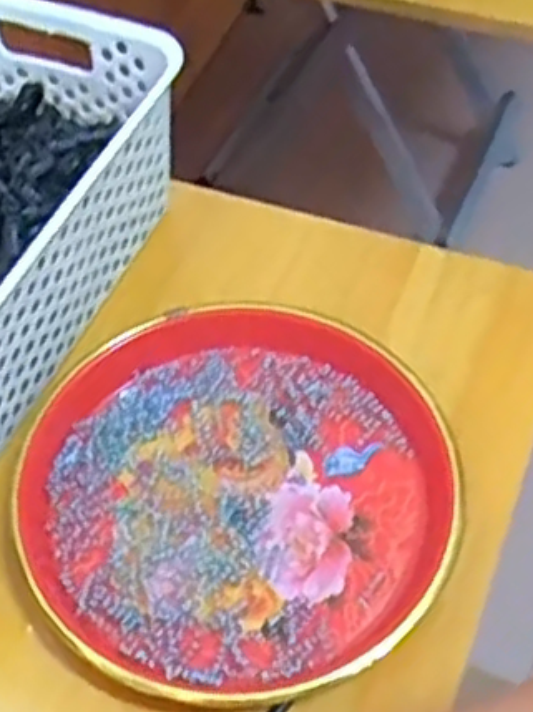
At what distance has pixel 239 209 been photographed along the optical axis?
0.622 metres

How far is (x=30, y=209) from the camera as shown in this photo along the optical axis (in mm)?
550

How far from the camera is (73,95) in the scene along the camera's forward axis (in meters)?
0.609

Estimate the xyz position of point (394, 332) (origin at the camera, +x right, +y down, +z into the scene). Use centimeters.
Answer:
(7.3, -1.3, 56.0)

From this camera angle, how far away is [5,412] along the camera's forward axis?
499 mm

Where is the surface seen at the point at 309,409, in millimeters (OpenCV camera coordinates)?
(23, 30, 526)

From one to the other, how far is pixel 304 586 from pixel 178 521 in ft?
0.238

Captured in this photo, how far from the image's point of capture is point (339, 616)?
0.459 metres

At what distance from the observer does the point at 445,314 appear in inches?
22.35

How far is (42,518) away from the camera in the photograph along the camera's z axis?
1.597 feet

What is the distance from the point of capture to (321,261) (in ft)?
1.972

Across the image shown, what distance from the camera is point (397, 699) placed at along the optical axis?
433 millimetres

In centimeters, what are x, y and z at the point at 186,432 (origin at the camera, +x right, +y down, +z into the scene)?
(-4.4, 4.2, 52.0)

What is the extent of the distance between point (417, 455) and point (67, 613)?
0.198 meters

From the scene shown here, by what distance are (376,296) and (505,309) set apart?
0.244ft

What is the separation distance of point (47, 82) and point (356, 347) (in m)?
0.268

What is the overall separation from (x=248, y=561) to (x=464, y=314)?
200 millimetres

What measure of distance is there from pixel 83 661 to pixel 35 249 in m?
0.201
